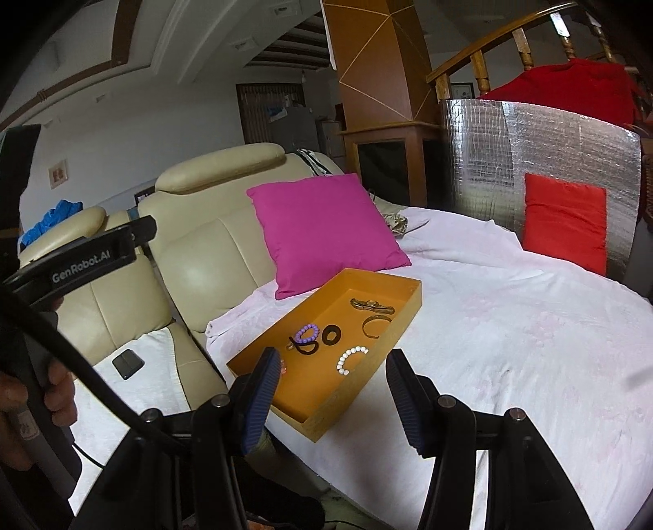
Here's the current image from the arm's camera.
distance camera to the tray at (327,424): 32.0 cm
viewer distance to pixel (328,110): 462.0 cm
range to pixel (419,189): 101.9 cm
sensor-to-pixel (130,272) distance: 62.1 cm
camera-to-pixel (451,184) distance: 106.8 cm
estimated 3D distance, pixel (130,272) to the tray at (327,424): 75.2 cm
